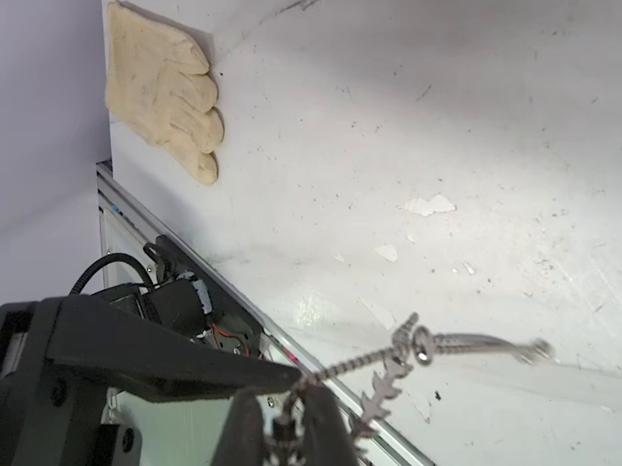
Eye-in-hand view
how far away is point [119, 101] from the camera in this shot
1) 53.3 cm
2) 162.8 cm
3) 93.1 cm
1)
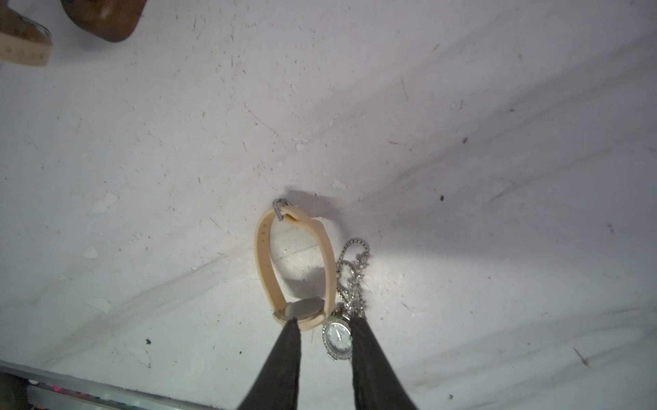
how far away is the beige-strapped watch at [262, 255] from the camera in this shot
1) 29.7 cm
2) 9.2 cm
3) 5.1 cm
4) 16.5 cm
4)
